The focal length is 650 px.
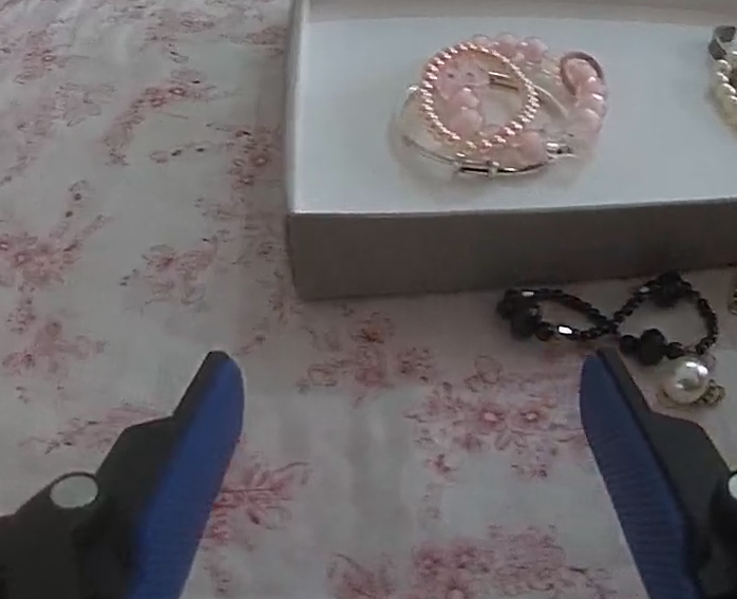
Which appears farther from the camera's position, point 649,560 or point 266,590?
point 266,590

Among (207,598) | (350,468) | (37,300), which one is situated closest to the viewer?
(207,598)

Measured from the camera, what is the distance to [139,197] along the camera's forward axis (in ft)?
0.740

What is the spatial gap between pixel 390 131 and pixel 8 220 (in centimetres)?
15.3

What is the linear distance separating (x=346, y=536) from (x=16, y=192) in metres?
0.182

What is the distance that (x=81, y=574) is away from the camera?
67 millimetres

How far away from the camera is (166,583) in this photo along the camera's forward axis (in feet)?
0.260

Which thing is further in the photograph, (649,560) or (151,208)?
(151,208)

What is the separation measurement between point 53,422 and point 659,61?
0.303m

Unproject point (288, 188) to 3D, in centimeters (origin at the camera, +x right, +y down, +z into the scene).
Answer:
(-2.2, -3.0, 17.7)

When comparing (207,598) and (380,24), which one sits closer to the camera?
(207,598)

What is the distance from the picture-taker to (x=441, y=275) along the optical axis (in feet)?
0.615

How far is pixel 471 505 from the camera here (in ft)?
0.506

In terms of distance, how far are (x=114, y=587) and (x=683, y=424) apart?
0.271ft

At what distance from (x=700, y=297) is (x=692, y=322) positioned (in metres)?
0.011

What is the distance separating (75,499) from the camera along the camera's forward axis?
0.255ft

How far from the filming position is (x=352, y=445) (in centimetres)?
16.5

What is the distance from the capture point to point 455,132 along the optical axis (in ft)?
0.755

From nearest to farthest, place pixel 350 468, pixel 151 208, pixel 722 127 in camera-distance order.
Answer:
pixel 350 468, pixel 151 208, pixel 722 127

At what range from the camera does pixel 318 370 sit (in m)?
0.180

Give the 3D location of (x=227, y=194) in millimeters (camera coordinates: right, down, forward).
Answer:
(-51, -36, 226)

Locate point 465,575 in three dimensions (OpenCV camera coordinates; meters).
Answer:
(0.021, 0.066, 0.143)

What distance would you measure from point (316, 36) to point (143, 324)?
0.177 meters
